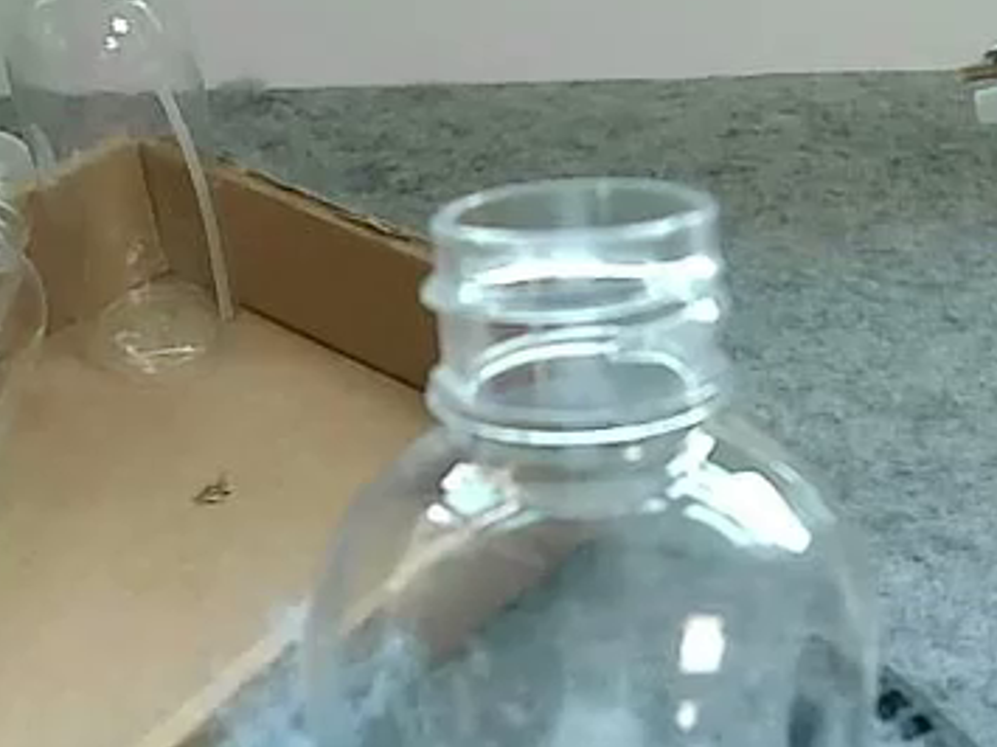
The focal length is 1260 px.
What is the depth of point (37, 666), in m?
0.251
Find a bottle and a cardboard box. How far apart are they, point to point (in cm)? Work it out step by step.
Bottle: at (102, 74), depth ≈ 25.6 cm
Cardboard box: at (116, 602), depth ≈ 26.3 cm
Difference across the image ≈ 10.7 cm
Depth difference = 26.3 - 25.6 = 0.7 cm
Total distance = √(difference across the image² + depth difference²) = √(10.7² + 0.7²) = 10.7 cm
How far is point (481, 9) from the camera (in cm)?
42.6
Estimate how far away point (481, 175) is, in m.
0.395
